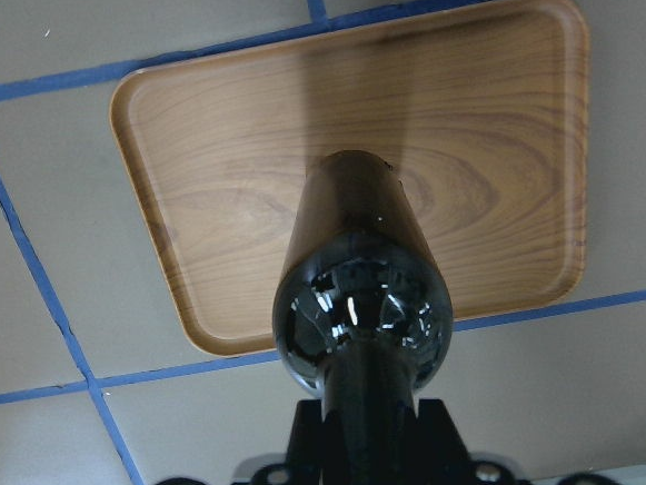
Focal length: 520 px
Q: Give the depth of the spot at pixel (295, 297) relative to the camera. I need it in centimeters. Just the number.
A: 20.0
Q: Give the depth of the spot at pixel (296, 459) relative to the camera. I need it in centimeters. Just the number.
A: 12.2
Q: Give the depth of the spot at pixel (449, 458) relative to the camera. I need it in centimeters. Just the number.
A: 12.1
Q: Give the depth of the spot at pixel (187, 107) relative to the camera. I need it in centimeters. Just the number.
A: 34.2
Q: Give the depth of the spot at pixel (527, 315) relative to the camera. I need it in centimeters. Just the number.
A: 41.4
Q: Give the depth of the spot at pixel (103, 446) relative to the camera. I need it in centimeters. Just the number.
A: 46.4
